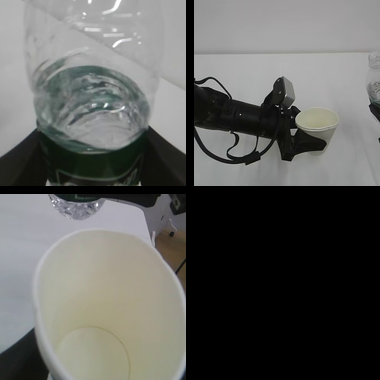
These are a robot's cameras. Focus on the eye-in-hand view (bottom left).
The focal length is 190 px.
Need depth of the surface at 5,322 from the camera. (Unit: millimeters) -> roughly 196 millimeters
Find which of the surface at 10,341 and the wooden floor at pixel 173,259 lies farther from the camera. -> the wooden floor at pixel 173,259
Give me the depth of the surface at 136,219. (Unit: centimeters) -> roughly 44.5 centimeters
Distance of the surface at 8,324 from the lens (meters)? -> roughly 0.196 meters
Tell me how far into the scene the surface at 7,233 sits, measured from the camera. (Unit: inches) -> roughly 12.0 inches
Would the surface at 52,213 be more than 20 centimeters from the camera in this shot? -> yep
